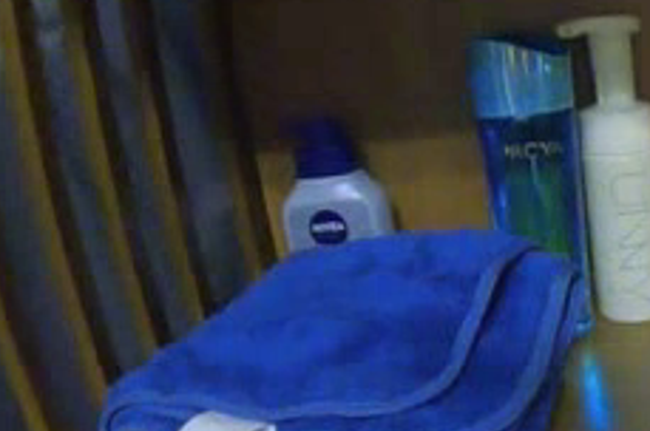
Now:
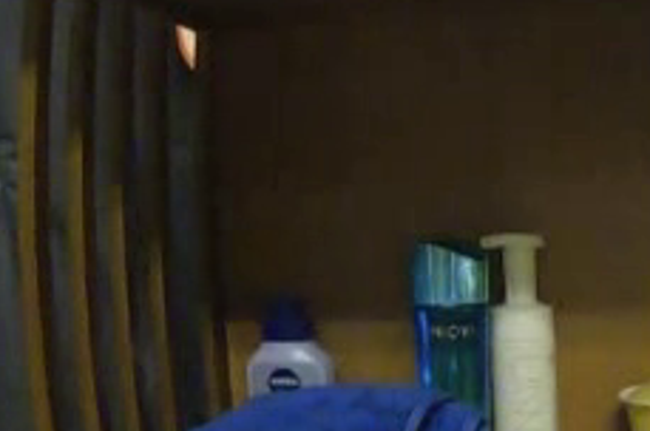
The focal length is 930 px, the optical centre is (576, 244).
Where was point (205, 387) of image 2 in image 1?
[236, 244]
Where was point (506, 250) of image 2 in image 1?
[592, 39]
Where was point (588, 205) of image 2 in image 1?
out of view
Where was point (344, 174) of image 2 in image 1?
out of view
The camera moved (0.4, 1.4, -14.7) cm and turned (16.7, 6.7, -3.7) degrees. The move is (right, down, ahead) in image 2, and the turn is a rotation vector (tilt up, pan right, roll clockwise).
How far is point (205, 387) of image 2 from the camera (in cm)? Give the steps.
In image 1: (236, 244)
Lens distortion: too large to triangulate
Estimated depth ≈ 62.9 cm
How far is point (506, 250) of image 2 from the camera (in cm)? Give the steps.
In image 1: (592, 39)
Lens distortion: too large to triangulate
Estimated depth ≈ 62.9 cm
